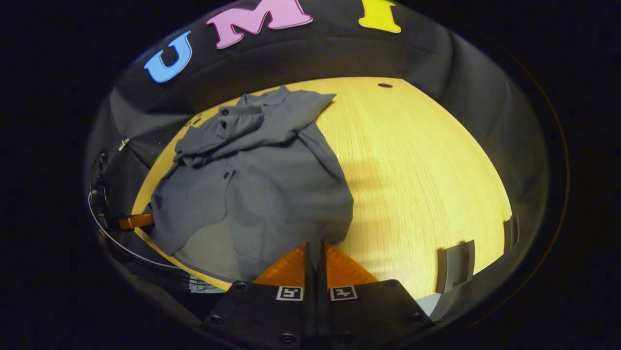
Query: Depth check: is the point at x=410, y=124 in front of the grey shirt at x=271, y=189 from the camera's point of view?
Result: no
Query: How far off is the point at x=272, y=88 from whoever took this picture? A rough figure will do.
Result: Close to 558 mm.
Query: What's the z-distance of the yellow table at x=427, y=166 from the camera? A rough figure will do.
Result: It's 196 mm away.
